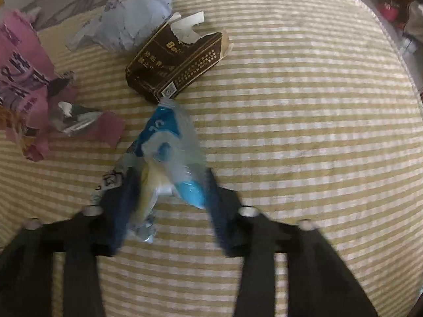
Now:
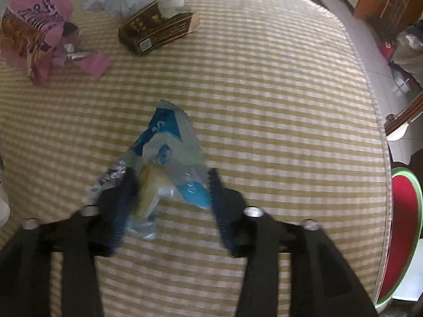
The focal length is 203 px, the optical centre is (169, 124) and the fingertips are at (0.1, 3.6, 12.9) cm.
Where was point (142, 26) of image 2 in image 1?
[155, 61]
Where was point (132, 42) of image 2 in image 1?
[149, 90]
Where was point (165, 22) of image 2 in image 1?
[187, 52]
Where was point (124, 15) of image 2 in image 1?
[127, 47]
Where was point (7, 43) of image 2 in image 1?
out of view
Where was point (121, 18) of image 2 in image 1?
[123, 51]
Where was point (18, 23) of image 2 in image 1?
out of view
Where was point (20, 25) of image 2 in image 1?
out of view
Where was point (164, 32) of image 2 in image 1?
[189, 69]
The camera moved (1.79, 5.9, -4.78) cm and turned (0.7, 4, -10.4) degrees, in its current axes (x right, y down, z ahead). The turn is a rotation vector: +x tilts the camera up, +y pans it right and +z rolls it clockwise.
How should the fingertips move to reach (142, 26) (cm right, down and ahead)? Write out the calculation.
Match in image 1: (155, 61)
Lens distortion: too large to triangulate
Depth by eye ≈ 21.2 cm
Right of the camera ≈ -3.2 cm
Down from the camera ≈ -11.2 cm
Offset = (right, down, depth) − fingertips = (-3.2, -11.2, 21.2) − (0.1, 3.6, 12.9) = (-3.3, -14.8, 8.3) cm
Is that point where the fingertips would close? no
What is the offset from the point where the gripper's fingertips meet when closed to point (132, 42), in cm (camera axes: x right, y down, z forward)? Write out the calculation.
Match in image 1: (149, 90)
Lens distortion: too large to triangulate
Depth by eye ≈ 19.8 cm
Right of the camera ≈ -3.9 cm
Down from the camera ≈ -8.6 cm
Offset = (right, down, depth) − fingertips = (-3.9, -8.6, 19.8) − (0.1, 3.6, 12.9) = (-4.0, -12.2, 6.9) cm
Is that point where the fingertips would close? no
